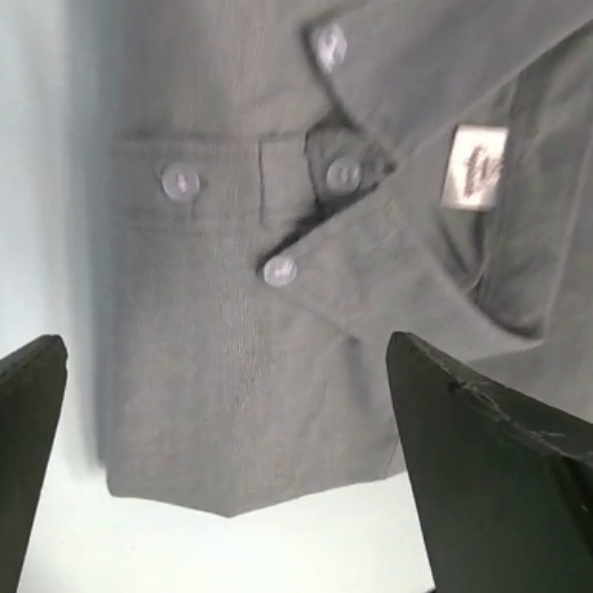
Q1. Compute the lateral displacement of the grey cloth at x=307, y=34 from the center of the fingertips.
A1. 27 mm right

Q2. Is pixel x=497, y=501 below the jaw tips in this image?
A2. yes

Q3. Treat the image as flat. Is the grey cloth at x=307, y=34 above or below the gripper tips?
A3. above

